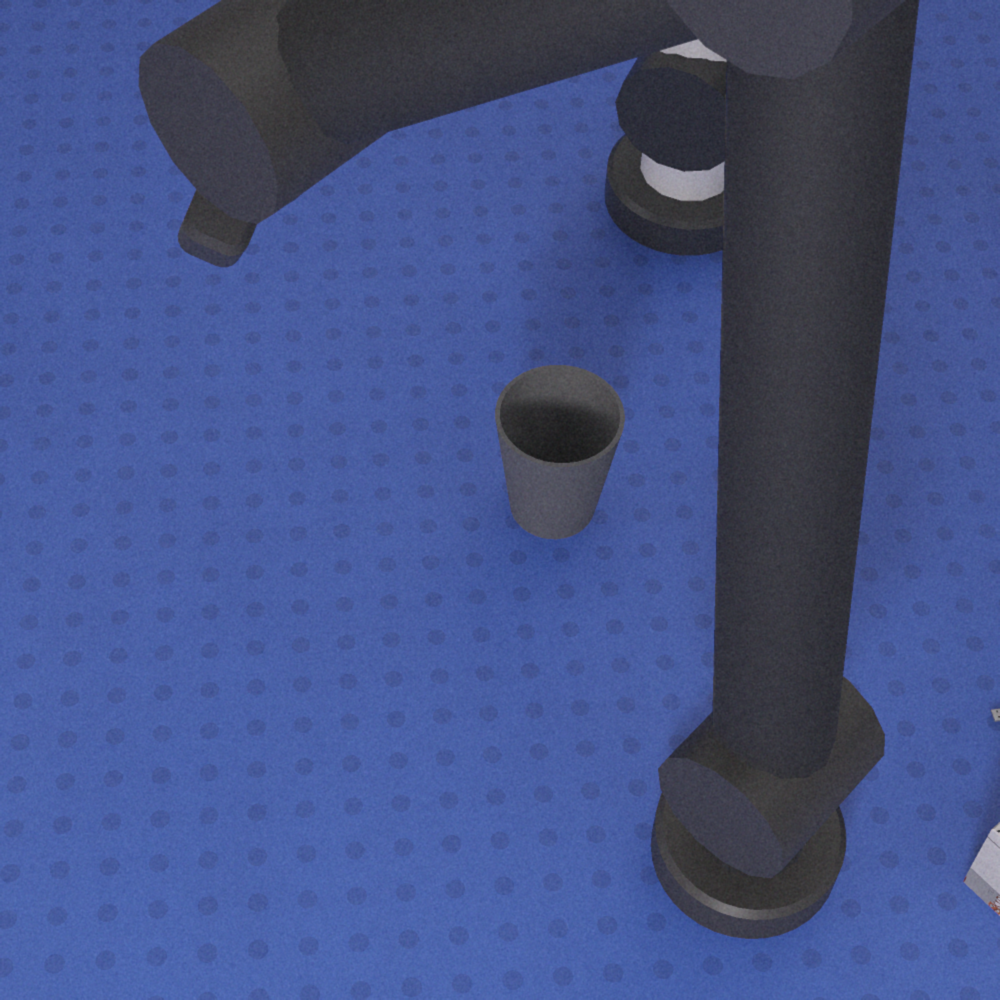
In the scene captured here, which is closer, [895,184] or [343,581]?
[895,184]

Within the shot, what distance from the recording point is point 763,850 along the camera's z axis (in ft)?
3.081

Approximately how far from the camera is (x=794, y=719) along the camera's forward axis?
88.7 centimetres

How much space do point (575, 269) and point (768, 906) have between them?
0.508 meters

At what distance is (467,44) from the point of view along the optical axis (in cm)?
66.0

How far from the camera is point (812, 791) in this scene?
934 millimetres

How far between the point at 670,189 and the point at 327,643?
422 mm

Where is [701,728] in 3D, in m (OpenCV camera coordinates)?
(0.104, 0.118, 0.957)

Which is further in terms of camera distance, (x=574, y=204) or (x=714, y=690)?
(x=574, y=204)

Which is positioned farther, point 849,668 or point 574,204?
point 574,204

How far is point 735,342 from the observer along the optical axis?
719 millimetres

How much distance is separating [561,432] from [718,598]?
352 millimetres

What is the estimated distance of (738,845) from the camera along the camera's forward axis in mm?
956

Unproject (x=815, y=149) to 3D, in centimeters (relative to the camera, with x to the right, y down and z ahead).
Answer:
(10.7, -11.9, 62.7)

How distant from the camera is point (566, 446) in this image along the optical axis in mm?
1197

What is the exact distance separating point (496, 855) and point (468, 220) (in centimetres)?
50.1

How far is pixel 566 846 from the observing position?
1063 mm
